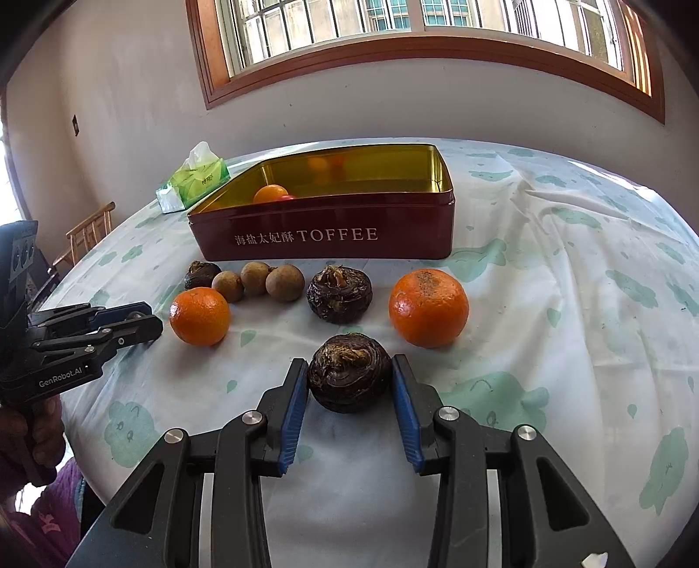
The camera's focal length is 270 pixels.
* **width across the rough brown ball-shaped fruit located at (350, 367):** 0.04m.
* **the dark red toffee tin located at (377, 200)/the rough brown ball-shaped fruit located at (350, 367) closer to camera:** The rough brown ball-shaped fruit.
